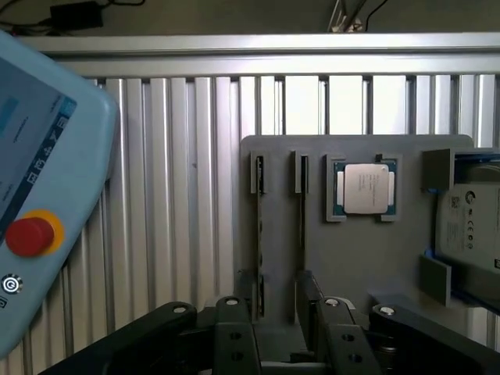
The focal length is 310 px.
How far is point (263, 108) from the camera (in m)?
0.276
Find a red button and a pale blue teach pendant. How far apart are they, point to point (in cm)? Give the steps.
Red button: at (28, 236), depth: about 22.5 cm
Pale blue teach pendant: at (58, 119), depth: about 24.1 cm
Offset in the image plane: about 9.1 cm
Depth offset = 24.1 - 22.5 = 1.6 cm
Total distance = sqrt(offset in the image plane^2 + depth offset^2) = sqrt(9.1^2 + 1.6^2) = 9.2 cm
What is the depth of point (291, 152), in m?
0.271
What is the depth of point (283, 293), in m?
0.276
